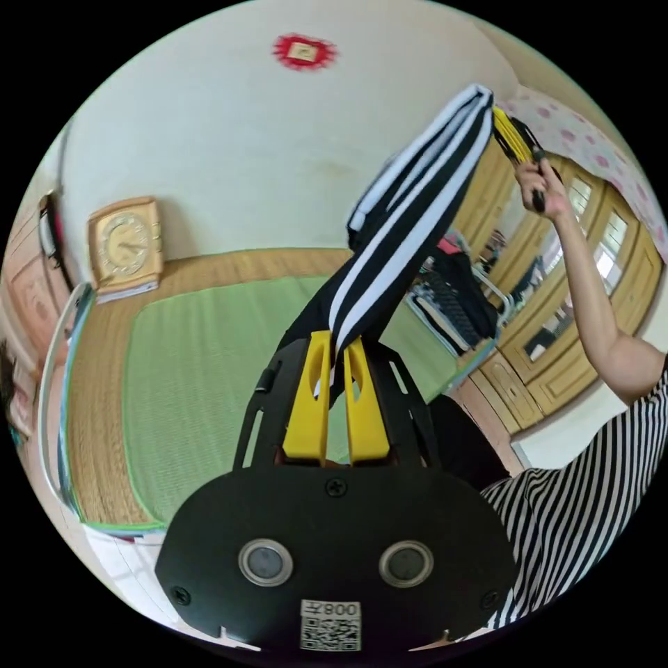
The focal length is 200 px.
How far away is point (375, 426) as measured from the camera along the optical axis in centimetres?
6.9

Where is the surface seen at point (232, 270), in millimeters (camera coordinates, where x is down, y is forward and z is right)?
(-264, 649, -399)

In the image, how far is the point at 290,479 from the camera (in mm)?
48

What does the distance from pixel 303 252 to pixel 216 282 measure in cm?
43.8

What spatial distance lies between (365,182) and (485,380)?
4.807 ft

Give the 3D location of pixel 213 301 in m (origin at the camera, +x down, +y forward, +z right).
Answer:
(-0.121, 0.534, -0.390)

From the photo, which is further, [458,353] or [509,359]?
[509,359]

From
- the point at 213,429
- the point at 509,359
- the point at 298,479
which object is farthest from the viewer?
the point at 509,359

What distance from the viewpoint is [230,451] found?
0.317 m

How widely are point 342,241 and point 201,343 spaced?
875 millimetres

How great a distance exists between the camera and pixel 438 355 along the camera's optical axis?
2.302 feet

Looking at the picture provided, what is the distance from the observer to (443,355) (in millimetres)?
713

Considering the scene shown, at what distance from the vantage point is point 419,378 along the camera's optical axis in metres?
0.591

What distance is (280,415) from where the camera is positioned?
72mm

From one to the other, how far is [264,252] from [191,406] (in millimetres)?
690

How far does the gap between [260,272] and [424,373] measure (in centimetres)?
69.6

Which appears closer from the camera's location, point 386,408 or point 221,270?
point 386,408

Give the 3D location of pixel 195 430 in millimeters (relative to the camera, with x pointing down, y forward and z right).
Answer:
(186, 314, -296)

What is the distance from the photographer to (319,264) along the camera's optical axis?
843mm

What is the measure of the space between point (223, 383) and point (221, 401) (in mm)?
45

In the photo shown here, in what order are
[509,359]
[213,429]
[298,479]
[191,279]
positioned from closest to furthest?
[298,479] < [213,429] < [191,279] < [509,359]

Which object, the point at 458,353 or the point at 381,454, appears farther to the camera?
the point at 458,353

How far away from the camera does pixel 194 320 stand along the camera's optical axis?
472 mm
